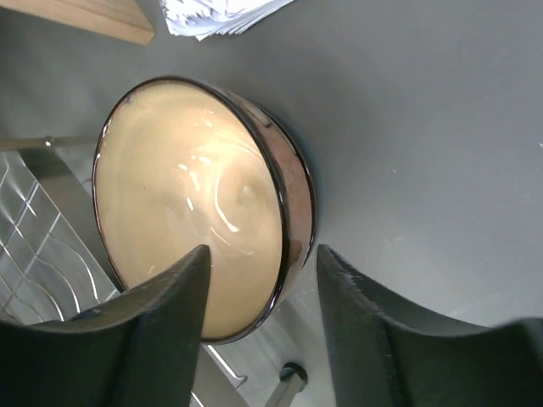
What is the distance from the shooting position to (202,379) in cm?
22.7

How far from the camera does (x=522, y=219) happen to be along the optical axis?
0.183 meters

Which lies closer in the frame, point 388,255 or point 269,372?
point 388,255

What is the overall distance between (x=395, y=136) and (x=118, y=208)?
0.170 m

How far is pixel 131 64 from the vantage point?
0.905ft

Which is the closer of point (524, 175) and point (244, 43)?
point (524, 175)

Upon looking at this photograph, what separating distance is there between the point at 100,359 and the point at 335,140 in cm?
19.2

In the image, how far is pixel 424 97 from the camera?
0.191 meters

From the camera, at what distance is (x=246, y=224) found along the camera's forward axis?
0.694 ft

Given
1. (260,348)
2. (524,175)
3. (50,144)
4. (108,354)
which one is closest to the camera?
(108,354)

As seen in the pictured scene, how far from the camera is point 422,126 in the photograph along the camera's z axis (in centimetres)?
19.5

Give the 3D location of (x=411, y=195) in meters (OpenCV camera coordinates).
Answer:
(0.087, -0.007, 0.206)

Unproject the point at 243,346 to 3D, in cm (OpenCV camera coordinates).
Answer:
(-2.4, 12.3, 29.2)

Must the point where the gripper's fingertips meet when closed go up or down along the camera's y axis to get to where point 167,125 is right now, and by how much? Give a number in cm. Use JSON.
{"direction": "up", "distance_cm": 6.3}

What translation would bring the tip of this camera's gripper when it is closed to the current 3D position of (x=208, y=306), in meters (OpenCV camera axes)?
(-0.031, 0.035, 0.033)

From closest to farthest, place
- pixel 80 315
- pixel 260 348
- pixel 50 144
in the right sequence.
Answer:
pixel 80 315
pixel 50 144
pixel 260 348

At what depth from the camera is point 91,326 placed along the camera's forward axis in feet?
0.209

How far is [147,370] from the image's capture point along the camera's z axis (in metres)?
0.072

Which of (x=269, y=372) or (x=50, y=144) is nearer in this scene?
(x=50, y=144)

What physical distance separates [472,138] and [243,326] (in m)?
0.160

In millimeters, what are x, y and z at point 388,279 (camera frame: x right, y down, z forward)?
(79, 49, 223)

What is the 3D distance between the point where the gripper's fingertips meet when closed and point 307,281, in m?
0.112

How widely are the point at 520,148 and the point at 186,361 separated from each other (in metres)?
0.194

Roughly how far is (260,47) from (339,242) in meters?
0.144

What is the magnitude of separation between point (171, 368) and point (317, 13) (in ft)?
0.684

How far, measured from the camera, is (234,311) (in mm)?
167

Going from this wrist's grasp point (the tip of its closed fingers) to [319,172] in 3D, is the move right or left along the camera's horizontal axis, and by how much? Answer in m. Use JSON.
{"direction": "right", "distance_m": 0.037}
